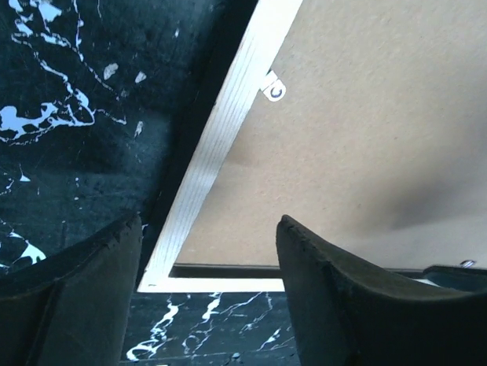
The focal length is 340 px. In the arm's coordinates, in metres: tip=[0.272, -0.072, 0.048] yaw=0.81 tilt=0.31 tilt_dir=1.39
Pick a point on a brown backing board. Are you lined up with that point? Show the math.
Brown backing board: at (398, 151)
Spot straight below the gripper: (200, 199)
Offset right in the picture: about 0.115 m
Offset up in the picture: about 0.001 m
Picture right, in the arm's axes = (cos(yaw), sin(yaw)) = (cos(0.81), sin(0.81)) = (0.689, 0.724)
Picture up, in the arm's axes = (-sin(yaw), cos(yaw)) = (-0.724, 0.689)
Move = offset right * picture right + offset up * picture up = 0.115 * (0.689, 0.724) + 0.001 * (-0.724, 0.689) = (0.079, 0.084) m
Goal = tip + move = (0.272, -0.072) + (0.079, 0.084) = (0.351, 0.012) m
Length of the move = sqrt(0.079^2 + 0.084^2) = 0.115 m
Lined up (within 0.02 m)? 0.115 >= 0.02, so no
